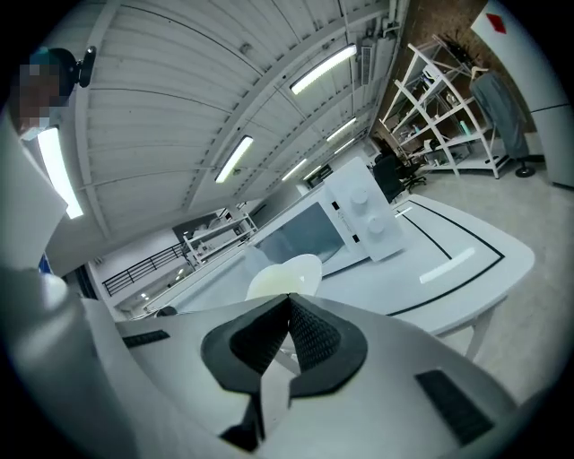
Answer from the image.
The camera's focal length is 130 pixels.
the spot at pixel (x=378, y=176) or the spot at pixel (x=213, y=184) in front = The spot at pixel (x=378, y=176).
the spot at pixel (x=308, y=181) depth = 4.63 meters.
lens-to-spot at pixel (x=289, y=119) distance = 2.60 meters.
the spot at pixel (x=378, y=176) ↔ the spot at pixel (x=207, y=136) distance = 2.69 meters.
range to the spot at pixel (x=192, y=241) = 2.45 meters.
camera range to the spot at pixel (x=207, y=136) = 1.77 meters.
